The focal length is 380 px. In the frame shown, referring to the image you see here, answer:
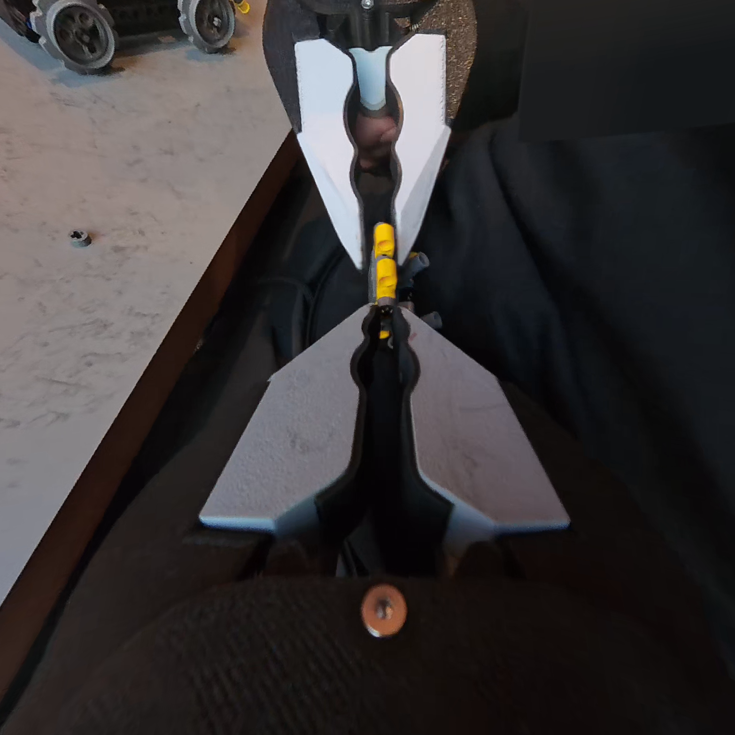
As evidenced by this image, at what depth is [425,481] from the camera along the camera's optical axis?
72mm

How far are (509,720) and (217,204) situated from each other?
0.221 m

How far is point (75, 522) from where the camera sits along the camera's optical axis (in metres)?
0.139

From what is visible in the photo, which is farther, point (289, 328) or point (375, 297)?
point (289, 328)

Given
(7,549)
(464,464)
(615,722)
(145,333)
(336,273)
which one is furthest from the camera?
(336,273)

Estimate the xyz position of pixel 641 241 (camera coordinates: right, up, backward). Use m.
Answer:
(0.075, 0.035, -0.097)

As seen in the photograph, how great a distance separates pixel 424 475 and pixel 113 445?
0.129 meters

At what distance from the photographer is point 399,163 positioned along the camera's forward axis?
6.17 inches

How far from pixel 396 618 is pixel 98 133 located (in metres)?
0.266

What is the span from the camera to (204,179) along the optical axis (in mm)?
205

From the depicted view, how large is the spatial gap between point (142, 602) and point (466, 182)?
173mm

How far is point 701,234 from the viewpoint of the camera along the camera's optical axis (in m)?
0.086

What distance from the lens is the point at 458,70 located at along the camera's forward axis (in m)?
0.154

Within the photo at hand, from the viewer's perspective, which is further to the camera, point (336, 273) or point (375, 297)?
point (336, 273)

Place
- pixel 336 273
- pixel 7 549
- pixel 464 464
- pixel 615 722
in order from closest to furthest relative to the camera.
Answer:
1. pixel 615 722
2. pixel 464 464
3. pixel 7 549
4. pixel 336 273

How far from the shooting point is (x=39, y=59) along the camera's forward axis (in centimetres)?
22.2

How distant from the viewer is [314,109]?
16.0 cm

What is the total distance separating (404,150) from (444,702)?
17.3 centimetres

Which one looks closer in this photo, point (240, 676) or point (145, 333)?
point (240, 676)

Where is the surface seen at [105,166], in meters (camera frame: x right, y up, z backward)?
(-0.132, 0.103, -0.195)

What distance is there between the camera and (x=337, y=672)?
0.047m

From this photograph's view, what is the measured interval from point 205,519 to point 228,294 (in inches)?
9.28

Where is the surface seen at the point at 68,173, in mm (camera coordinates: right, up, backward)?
(-145, 96, -189)
